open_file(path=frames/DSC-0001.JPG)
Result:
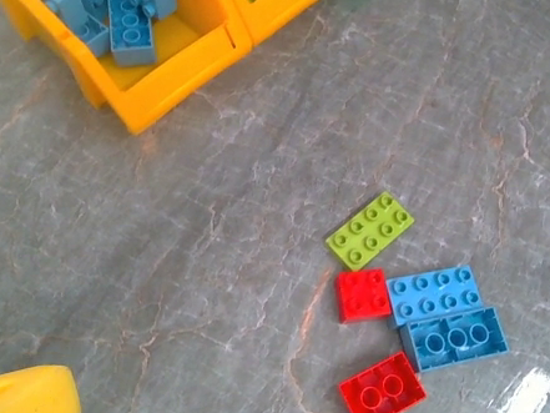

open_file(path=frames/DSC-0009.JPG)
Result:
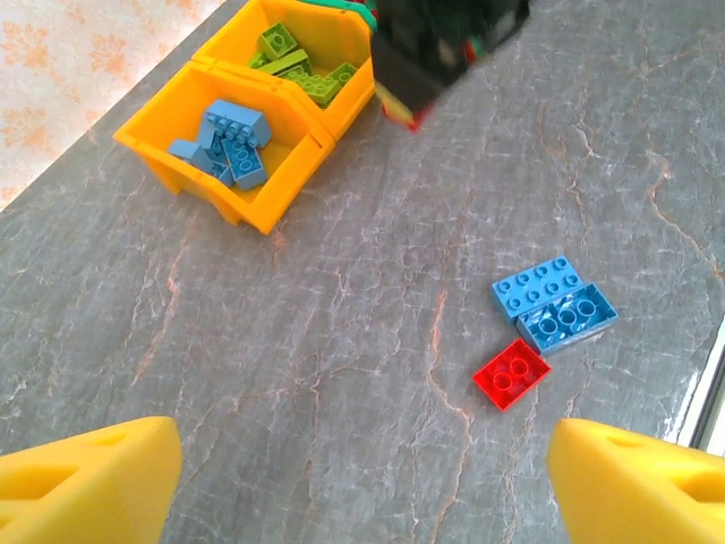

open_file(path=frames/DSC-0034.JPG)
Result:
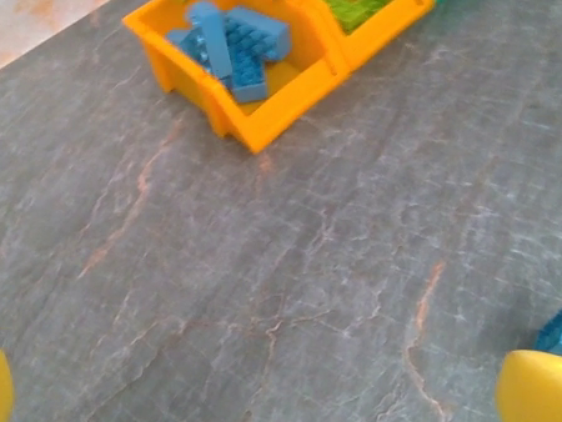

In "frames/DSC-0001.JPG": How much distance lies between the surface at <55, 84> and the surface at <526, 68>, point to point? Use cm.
41.3 cm.

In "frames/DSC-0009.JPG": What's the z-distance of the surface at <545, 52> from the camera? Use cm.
49.1 cm.

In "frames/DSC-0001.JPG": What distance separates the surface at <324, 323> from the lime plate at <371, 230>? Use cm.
7.6 cm.

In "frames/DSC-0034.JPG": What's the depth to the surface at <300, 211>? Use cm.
40.8 cm.

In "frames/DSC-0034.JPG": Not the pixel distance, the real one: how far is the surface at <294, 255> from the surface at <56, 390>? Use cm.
20.2 cm.

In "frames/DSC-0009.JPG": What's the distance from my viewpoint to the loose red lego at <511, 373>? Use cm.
32.2 cm.

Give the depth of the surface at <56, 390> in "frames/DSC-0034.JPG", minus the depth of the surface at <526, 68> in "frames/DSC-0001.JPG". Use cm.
-8.9 cm.

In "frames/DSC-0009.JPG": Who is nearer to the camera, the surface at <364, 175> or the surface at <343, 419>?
The surface at <343, 419>.

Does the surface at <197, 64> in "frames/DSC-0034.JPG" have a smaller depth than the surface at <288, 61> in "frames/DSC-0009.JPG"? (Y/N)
Y.

